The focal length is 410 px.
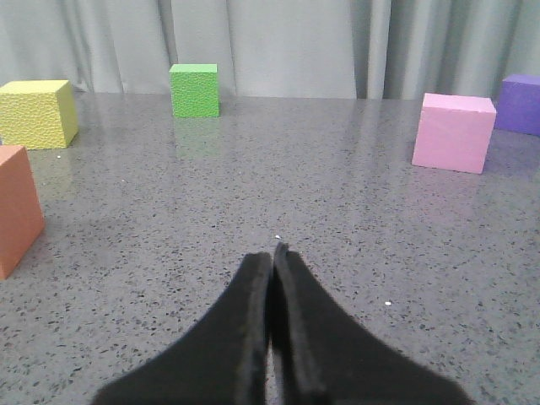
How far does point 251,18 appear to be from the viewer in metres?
0.642

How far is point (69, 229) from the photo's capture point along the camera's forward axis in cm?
29.5

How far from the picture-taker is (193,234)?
0.954ft

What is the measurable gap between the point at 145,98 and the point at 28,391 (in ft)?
1.748

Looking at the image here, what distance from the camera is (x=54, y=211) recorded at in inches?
12.54

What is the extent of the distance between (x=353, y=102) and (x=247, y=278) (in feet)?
1.915

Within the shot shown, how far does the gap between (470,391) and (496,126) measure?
0.433 m

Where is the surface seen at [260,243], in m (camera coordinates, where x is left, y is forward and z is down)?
(0.007, 0.281, 0.041)

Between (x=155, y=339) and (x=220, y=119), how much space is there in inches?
15.22

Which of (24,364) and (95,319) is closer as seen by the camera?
(24,364)

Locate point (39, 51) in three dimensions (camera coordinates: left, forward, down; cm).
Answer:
(36.6, 66.0, -20.9)

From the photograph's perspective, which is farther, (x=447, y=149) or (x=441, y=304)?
(x=447, y=149)

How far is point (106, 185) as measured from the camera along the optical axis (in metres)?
0.362

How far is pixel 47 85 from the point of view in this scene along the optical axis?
0.443m

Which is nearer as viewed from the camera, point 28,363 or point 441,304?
point 28,363

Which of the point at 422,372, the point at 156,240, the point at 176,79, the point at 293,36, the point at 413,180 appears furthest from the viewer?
the point at 293,36

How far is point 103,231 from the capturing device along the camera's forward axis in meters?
0.293

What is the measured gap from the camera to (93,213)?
12.47 inches

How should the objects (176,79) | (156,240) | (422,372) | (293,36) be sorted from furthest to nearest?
(293,36) > (176,79) > (156,240) > (422,372)

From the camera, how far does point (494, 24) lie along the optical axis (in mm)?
629

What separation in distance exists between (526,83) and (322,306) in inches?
20.64

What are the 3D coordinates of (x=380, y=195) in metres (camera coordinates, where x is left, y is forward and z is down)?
(-0.093, 0.349, 0.010)

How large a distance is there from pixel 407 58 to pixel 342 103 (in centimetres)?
13.8
